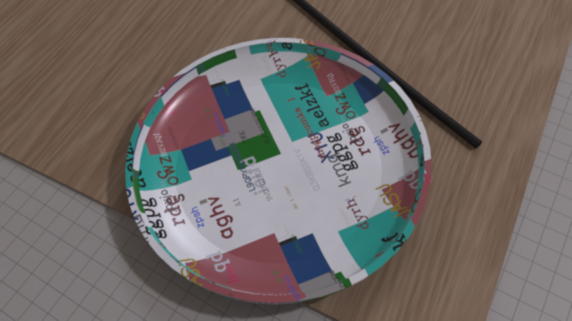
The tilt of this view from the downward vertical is 30°.
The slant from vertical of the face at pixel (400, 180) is 68°.
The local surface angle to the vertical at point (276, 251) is 90°.
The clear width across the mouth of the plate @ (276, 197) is 14 centimetres.
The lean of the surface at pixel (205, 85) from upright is 64°.
